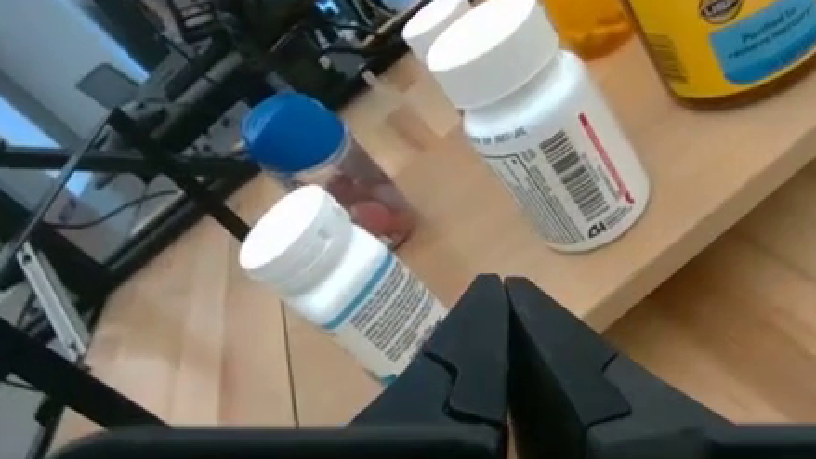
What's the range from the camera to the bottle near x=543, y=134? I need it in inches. about 8.3 inches
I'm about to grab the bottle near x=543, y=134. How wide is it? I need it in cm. about 4.7 centimetres
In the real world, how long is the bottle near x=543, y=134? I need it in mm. about 102 millimetres
